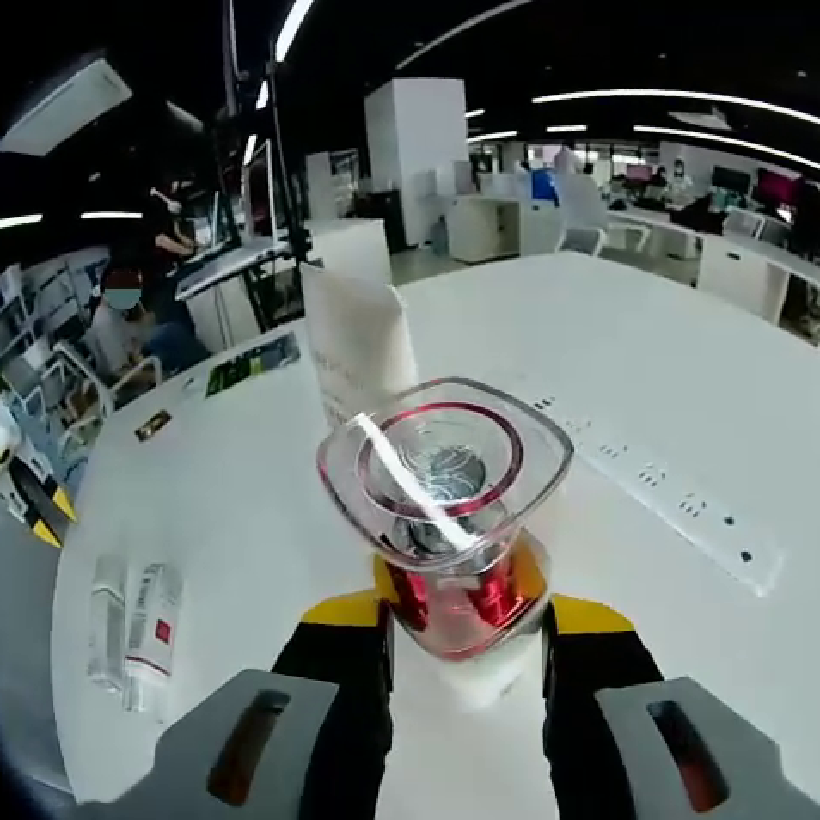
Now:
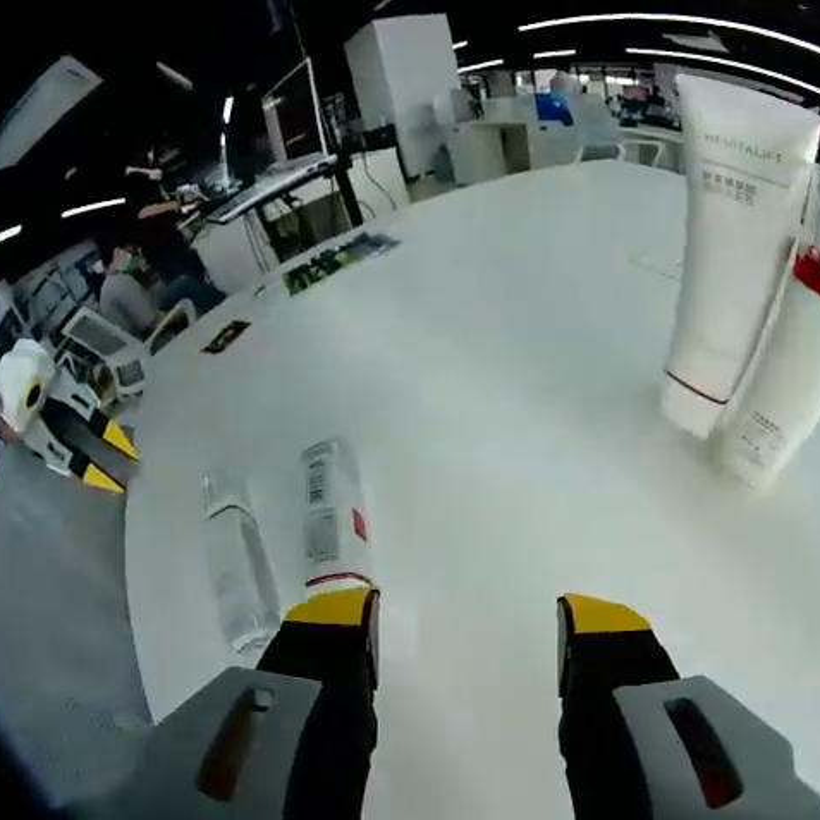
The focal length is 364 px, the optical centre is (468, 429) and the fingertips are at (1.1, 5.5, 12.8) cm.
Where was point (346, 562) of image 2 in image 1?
[144, 654]
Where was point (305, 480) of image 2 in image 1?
[138, 589]
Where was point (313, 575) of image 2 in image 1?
[128, 654]
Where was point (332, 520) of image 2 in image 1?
[144, 623]
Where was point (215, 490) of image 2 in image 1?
[101, 574]
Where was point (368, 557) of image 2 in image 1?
[168, 654]
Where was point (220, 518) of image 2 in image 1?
[98, 595]
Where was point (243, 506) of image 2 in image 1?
[115, 590]
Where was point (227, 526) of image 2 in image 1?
[100, 603]
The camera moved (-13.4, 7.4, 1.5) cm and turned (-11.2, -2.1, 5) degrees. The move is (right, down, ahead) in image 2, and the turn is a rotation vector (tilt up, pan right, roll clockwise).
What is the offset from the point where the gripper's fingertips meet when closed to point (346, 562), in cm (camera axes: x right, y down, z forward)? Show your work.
In image 1: (144, 654)
Lens distortion: too large to triangulate
Depth ≈ 14.3 cm
Right of the camera ≈ -5.3 cm
Down from the camera ≈ 5.7 cm
Offset = (right, down, depth) - fingertips = (-5.3, 5.7, 14.3) - (1.1, 5.5, 12.8) = (-6.4, 0.2, 1.5) cm
Would the fingertips close on that exact spot? no
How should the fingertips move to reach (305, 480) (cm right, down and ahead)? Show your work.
In image 1: (138, 589)
Lens distortion: too large to triangulate
Depth ≈ 17.5 cm
Right of the camera ≈ -8.5 cm
Down from the camera ≈ 2.7 cm
Offset = (right, down, depth) - fingertips = (-8.5, 2.7, 17.5) - (1.1, 5.5, 12.8) = (-9.6, -2.8, 4.7) cm
Would the fingertips close on that exact spot? no
